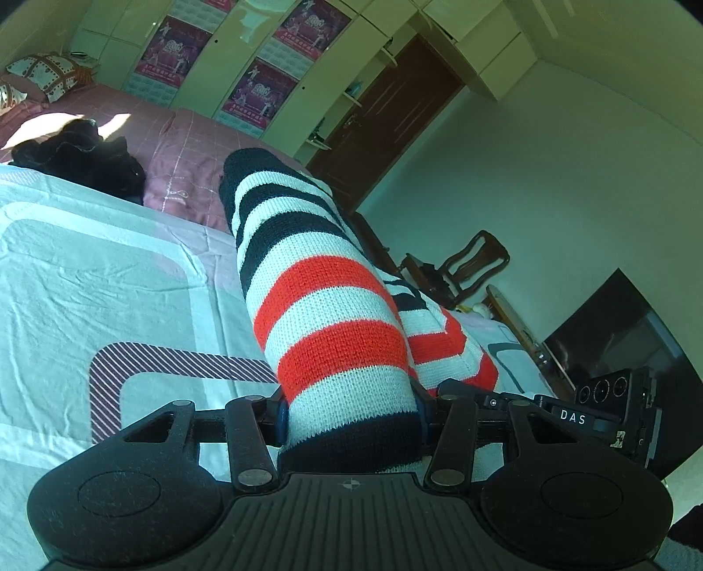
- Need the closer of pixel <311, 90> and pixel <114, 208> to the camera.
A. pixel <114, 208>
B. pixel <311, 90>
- A
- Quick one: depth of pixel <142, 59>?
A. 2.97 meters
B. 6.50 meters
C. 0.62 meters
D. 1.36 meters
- D
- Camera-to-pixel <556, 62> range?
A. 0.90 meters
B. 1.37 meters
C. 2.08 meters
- C
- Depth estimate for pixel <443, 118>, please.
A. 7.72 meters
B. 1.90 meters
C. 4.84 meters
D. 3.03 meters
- D
